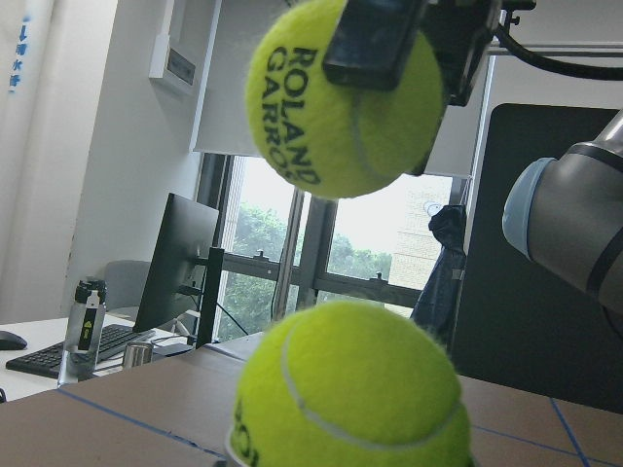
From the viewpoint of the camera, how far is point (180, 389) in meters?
0.791

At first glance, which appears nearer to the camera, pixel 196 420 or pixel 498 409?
pixel 196 420

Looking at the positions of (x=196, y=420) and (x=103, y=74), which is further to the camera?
(x=103, y=74)

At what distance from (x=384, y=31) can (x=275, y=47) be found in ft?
0.118

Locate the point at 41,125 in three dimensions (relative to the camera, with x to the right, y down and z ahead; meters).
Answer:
(-1.372, -0.558, 2.290)

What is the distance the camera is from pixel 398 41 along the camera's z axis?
12.4 cm

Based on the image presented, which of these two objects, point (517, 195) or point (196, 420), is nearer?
point (517, 195)

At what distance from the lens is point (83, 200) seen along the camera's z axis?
2222mm

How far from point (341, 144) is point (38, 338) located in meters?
1.413

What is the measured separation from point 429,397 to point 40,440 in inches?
23.30

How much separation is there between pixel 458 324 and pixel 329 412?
2.095 metres

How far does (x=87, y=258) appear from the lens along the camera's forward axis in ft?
7.511

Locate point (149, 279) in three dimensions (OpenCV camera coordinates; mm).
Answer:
(-358, 97, 998)

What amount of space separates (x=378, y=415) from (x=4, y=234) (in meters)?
2.642

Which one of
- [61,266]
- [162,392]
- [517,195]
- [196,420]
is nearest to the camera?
[517,195]

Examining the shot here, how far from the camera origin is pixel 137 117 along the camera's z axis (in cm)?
247.0

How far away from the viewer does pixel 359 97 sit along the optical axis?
13.7 centimetres

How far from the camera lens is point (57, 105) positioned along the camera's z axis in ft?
7.449

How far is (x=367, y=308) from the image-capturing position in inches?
5.52

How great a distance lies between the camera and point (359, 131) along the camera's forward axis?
14.1cm

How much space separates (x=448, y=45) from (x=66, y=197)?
2395 millimetres

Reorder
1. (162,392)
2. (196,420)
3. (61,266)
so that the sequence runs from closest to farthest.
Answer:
1. (196,420)
2. (162,392)
3. (61,266)

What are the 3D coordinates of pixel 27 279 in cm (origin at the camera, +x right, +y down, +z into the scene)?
(-141.6, 21.8, 225.0)
